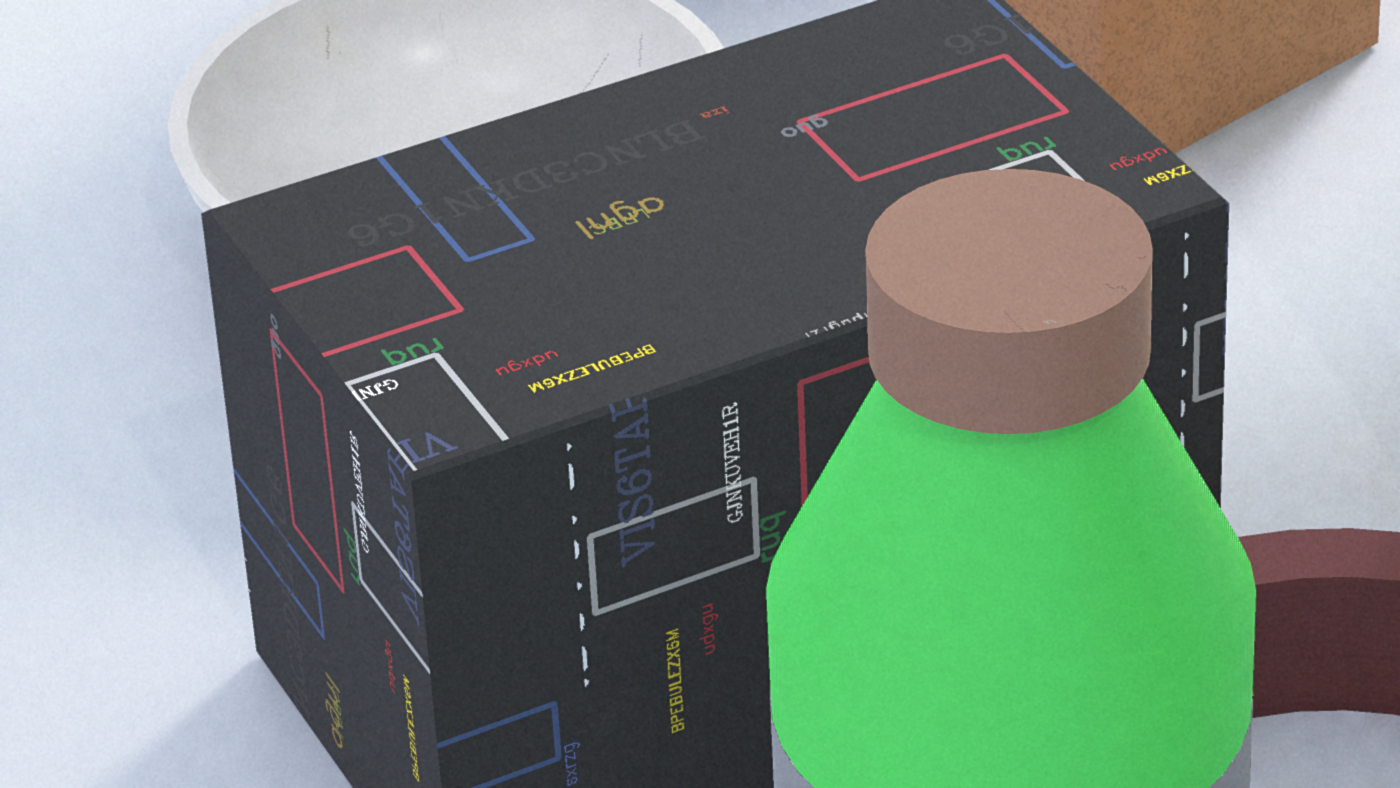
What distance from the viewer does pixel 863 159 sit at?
647mm

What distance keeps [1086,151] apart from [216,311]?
12.0 centimetres

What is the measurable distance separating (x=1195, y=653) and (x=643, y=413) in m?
0.114

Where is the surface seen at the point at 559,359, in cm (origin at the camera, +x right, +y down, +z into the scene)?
(-1.8, -0.4, 61.3)

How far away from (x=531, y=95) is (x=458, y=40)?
0.016 metres

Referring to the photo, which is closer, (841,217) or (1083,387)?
(1083,387)

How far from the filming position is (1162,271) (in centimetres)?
63.8

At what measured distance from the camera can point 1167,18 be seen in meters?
0.766

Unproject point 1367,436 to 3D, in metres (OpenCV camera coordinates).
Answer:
(0.100, 0.006, 0.722)

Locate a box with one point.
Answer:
(621,384)

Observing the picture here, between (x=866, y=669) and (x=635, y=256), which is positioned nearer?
(x=866, y=669)

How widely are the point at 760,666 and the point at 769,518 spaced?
0.024 m

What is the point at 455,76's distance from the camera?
79.6 centimetres

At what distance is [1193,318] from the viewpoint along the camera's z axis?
0.645 meters

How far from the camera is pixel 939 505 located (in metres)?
0.505

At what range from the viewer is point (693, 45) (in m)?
0.774

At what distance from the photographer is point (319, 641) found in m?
0.658

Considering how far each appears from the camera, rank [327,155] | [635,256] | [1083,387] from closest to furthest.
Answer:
[1083,387], [635,256], [327,155]
